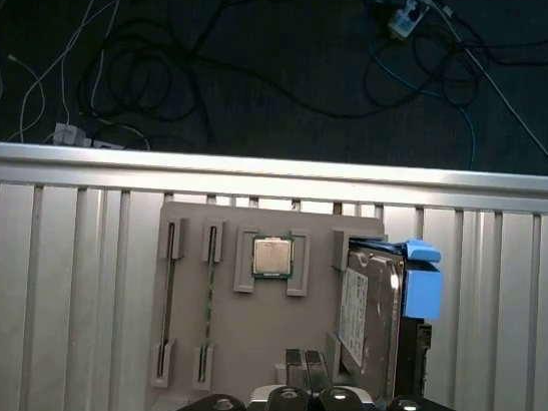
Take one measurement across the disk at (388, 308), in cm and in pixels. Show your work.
Real size ≈ 9.2 cm
Opposite edges: (380, 402), (395, 244)
Apparent size = √((395 - 380)² + (402 - 244)²) = 159 px
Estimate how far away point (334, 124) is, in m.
1.220
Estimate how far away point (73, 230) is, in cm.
36.3
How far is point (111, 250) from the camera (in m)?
0.364
